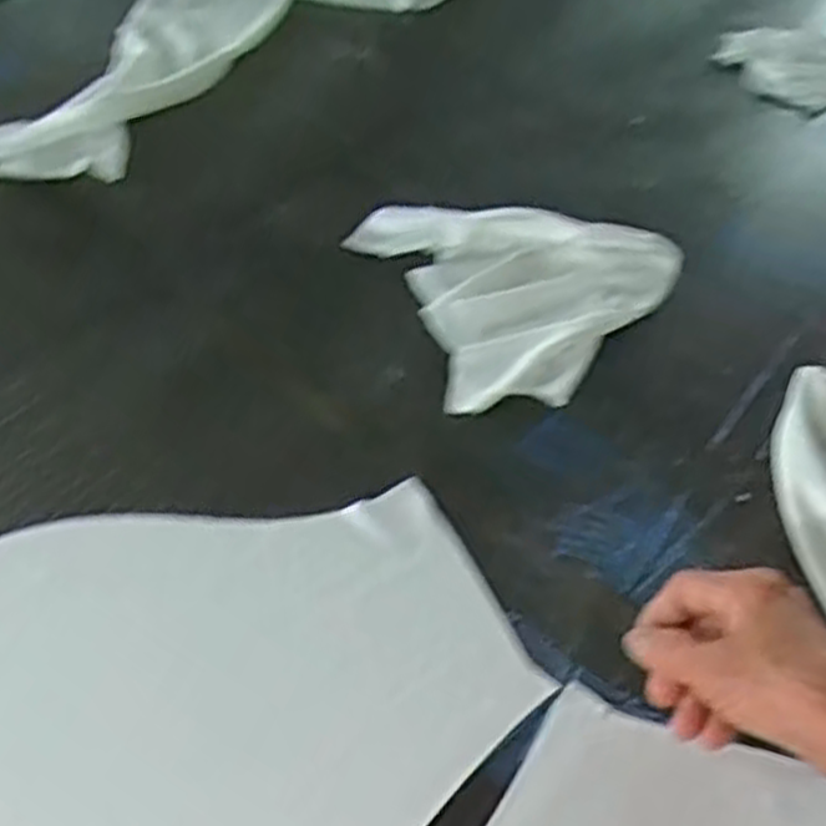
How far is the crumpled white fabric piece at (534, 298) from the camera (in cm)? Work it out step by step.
Edge pixels: (342, 247), (682, 253)
Actual span: about 25.1 cm
Span in the image = sqrt((682 - 342)^2 + (253 - 247)^2) = 340 px
Focal length: about 970 px
Depth = focal length * actual span / span in the image = 970 * 25.1 / 340 = 71.6 cm
